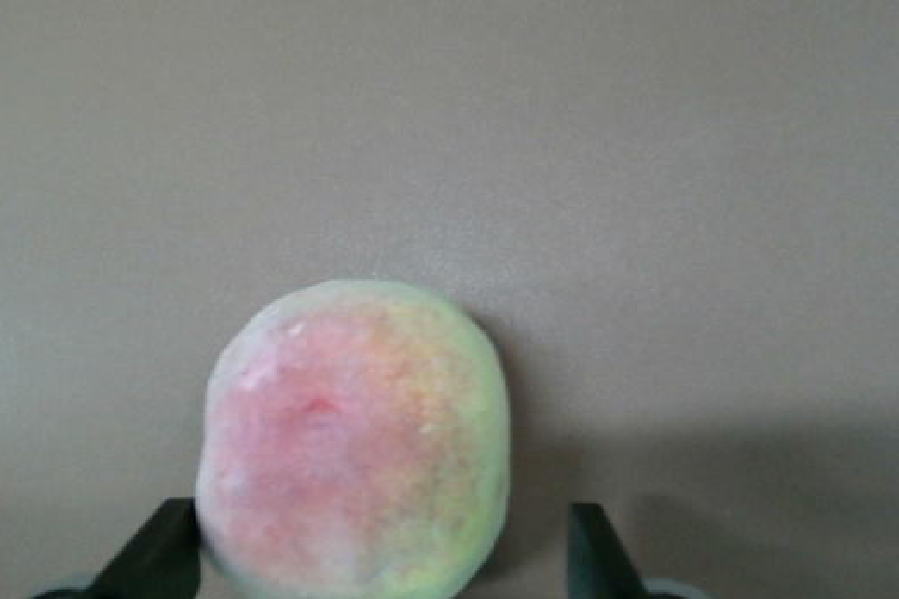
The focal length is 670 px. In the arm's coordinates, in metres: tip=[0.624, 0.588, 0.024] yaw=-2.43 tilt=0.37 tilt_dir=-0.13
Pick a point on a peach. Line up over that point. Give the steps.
Peach: pixel (352, 474)
Going straight down, the gripper lands at: (390, 520)
Offset right in the image ~ 0.005 m (measured in the arm's xy plane; from this camera angle, the point appears left of the landing spot)
Offset up in the image ~ 0.017 m
Image right, in the arm's axes = (cos(yaw), sin(yaw)) = (cos(-2.43), sin(-2.43)) = (-0.757, -0.653)
Image up, in the arm's axes = (-sin(yaw), cos(yaw)) = (0.653, -0.757)
Move = offset right * image right + offset up * image up = 0.005 * (-0.757, -0.653) + 0.017 * (0.653, -0.757) = (0.007, -0.016) m
New position = tip + move = (0.624, 0.588) + (0.007, -0.016) = (0.631, 0.572) m
Length of the move = sqrt(0.007**2 + (-0.016)**2) = 0.017 m
Already lined up (within 0.02 m)? 0.017 < 0.02, so yes
